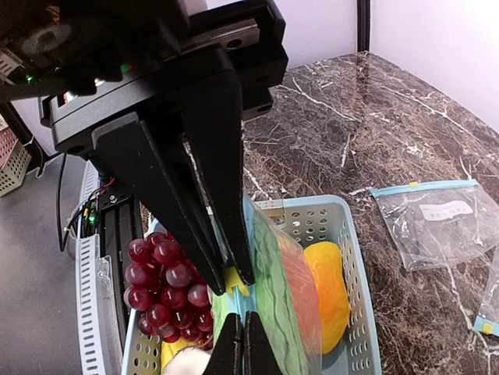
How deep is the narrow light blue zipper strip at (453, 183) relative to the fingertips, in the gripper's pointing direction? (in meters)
0.235
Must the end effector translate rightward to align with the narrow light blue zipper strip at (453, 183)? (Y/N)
Y
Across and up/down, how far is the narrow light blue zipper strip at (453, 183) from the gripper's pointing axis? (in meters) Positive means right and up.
[0.326, -0.047]
